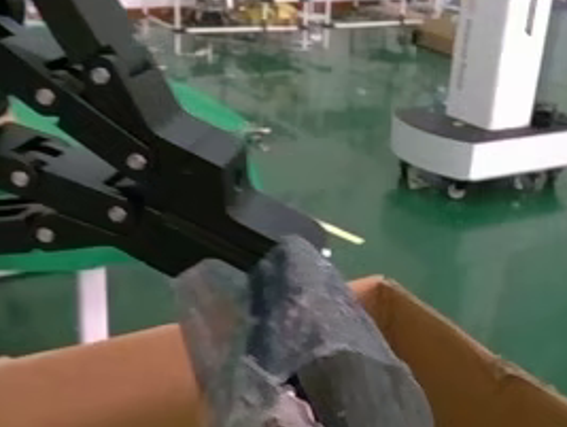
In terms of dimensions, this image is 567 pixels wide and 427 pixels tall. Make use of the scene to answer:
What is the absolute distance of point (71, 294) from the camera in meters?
2.436

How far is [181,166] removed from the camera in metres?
0.202

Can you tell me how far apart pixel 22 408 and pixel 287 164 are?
10.136ft

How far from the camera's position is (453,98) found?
3.253m

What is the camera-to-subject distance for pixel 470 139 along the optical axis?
307.7cm

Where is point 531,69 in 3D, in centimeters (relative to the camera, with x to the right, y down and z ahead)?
(92.5, -53.6, 315.6)

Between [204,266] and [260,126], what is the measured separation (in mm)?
3854

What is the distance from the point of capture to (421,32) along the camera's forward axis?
5.834 metres

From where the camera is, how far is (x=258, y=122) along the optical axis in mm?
4111

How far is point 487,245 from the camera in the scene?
110.84 inches

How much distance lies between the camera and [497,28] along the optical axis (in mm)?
3025

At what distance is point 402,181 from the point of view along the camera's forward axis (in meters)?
3.379

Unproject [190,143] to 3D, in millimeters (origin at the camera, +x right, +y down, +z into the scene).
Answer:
(-23, -17, 204)

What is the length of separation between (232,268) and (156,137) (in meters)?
0.037

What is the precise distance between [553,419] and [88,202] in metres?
0.350

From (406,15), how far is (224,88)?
82.19 inches

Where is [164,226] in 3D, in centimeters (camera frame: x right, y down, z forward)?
(-3.0, 0.3, 20.8)

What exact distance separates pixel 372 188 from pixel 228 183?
3148mm
